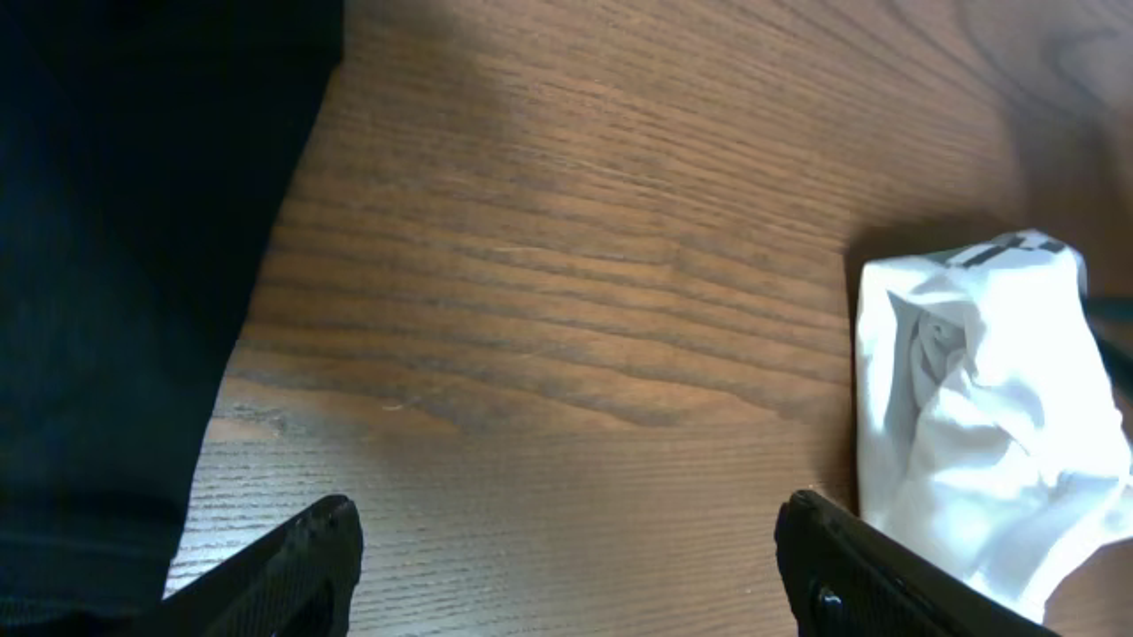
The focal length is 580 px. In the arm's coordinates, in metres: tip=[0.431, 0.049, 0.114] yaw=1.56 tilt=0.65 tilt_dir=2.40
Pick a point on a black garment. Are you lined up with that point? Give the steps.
Black garment: at (163, 91)
Where the gripper would land if it went straight down: (409, 416)
Gap right in the image ≈ -0.074 m
Gap up in the image ≈ 0.100 m
Image right, in the arm's axes = (cos(yaw), sin(yaw)) = (cos(1.56), sin(1.56)) = (0.011, 1.000)
Image up, in the arm's axes = (-sin(yaw), cos(yaw)) = (-1.000, 0.011)
Move = gap right * image right + gap up * image up = -0.074 * (0.011, 1.000) + 0.100 * (-1.000, 0.011) = (-0.101, -0.073) m
Goal = tip + move = (0.431, 0.049) + (-0.101, -0.073) = (0.330, -0.024) m
Distance to move = sqrt((-0.101)^2 + (-0.073)^2) = 0.125 m
Lined up (within 0.02 m)? 0.125 >= 0.02, so no
